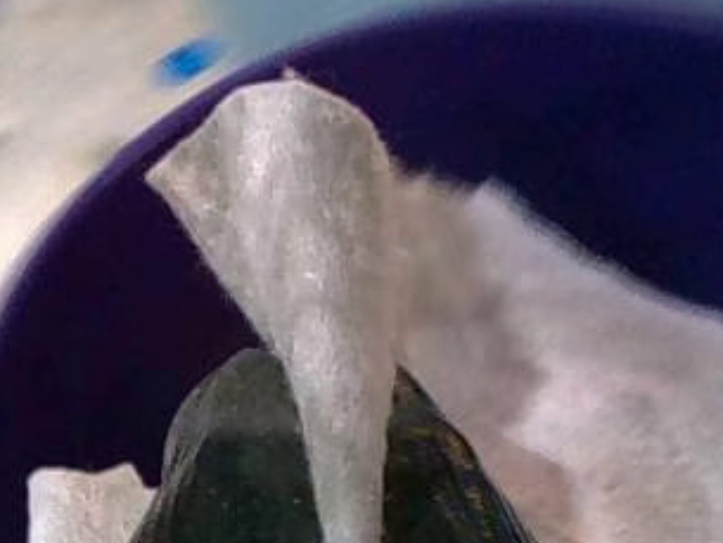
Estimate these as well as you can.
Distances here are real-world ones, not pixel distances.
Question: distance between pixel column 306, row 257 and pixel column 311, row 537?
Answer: 2.1 cm

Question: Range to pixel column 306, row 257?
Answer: 7.3 cm

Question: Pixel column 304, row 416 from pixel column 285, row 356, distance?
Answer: 0.5 cm

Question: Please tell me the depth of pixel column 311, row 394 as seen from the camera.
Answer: 7.0 cm

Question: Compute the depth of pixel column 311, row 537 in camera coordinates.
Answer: 6.3 cm

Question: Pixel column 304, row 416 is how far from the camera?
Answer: 6.9 cm

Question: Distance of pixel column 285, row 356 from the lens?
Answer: 7.2 cm

